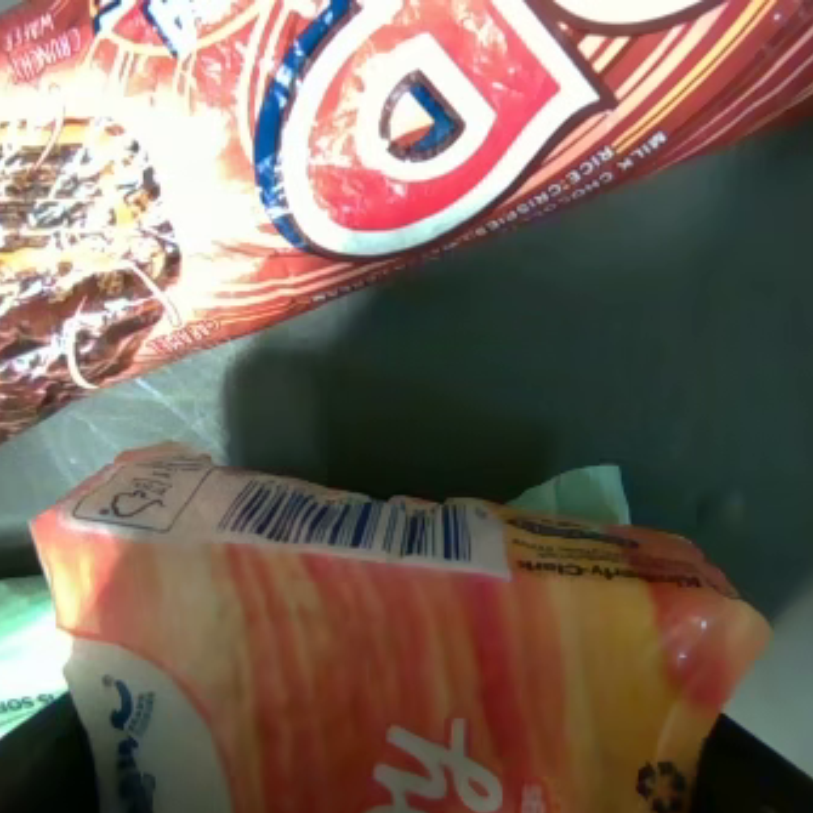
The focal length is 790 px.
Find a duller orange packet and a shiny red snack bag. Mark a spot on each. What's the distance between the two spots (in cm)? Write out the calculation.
Duller orange packet: pixel (401, 683), depth ≈ 7.1 cm
Shiny red snack bag: pixel (154, 168), depth ≈ 8.6 cm
Gap in the image plane ≈ 5.8 cm
Depth gap = 8.6 − 7.1 = 1.5 cm
Total distance = √(gap in the image plane² + depth gap²) = √(5.8² + 1.5²) = 6.0 cm
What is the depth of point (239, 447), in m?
0.117
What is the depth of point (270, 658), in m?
0.071
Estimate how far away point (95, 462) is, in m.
0.120
